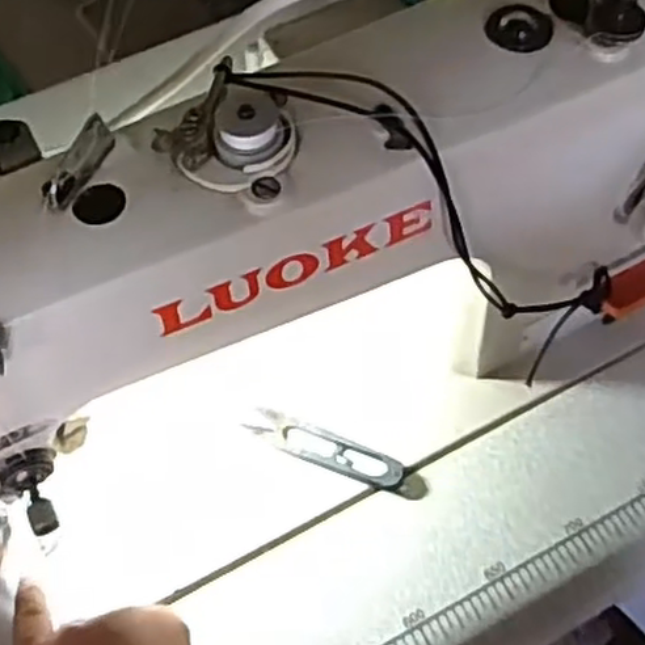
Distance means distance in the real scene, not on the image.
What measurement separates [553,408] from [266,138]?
0.916ft

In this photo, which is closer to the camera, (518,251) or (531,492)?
(518,251)

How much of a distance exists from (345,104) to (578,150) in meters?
0.121

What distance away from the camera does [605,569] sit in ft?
1.652

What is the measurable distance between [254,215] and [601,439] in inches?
11.23

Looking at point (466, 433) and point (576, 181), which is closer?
point (576, 181)

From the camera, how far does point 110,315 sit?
348 mm

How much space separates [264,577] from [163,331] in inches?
7.76

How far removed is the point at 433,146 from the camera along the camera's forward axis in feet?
1.209

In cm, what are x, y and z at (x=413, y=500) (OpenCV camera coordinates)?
(5.1, 10.0, 52.1)

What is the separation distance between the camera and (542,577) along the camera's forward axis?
1.628ft

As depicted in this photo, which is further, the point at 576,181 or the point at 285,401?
the point at 285,401

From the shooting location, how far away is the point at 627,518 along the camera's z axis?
0.512m

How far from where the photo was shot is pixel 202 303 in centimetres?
36.5

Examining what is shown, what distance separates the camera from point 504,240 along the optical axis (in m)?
0.432

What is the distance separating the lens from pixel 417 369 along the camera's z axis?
21.81 inches

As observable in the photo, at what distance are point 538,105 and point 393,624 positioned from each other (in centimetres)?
27.6

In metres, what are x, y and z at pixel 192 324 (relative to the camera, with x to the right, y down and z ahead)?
(-0.054, 0.000, 0.369)

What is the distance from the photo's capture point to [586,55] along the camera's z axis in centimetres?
38.9

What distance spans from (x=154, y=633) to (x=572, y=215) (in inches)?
11.25

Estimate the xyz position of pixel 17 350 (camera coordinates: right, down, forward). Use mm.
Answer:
(-116, 10, 337)
